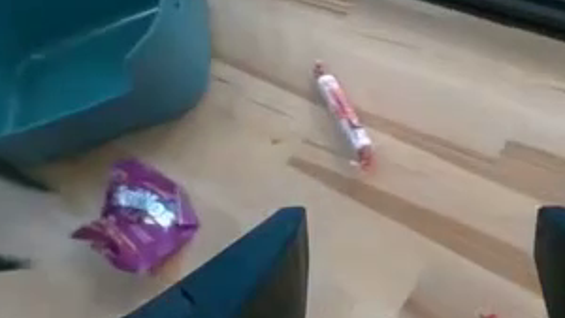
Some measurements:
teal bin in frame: Yes.
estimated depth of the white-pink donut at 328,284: No white-pink donut visible.
